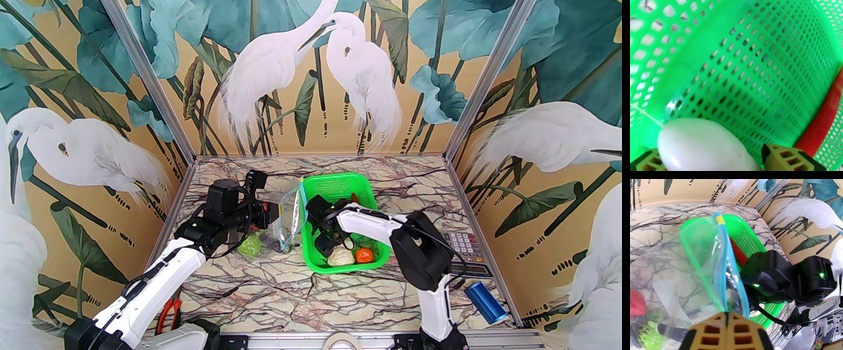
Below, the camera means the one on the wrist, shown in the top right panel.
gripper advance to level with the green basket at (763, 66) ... 2.8 cm
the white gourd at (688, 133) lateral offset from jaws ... left 2.4 cm
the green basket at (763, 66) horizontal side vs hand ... right
